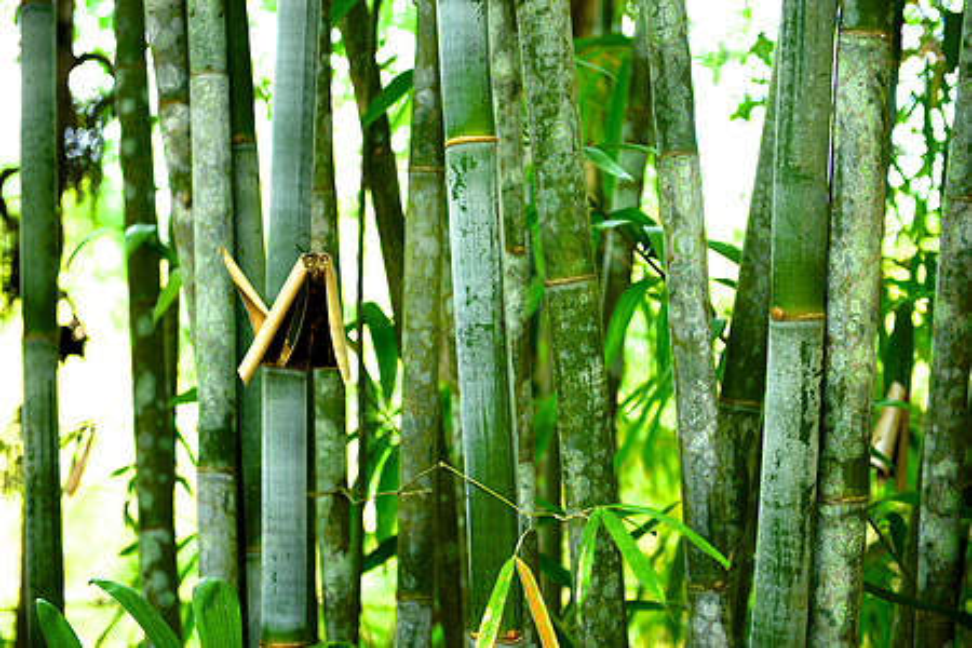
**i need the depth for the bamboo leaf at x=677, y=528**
Approximately 1.82 metres.

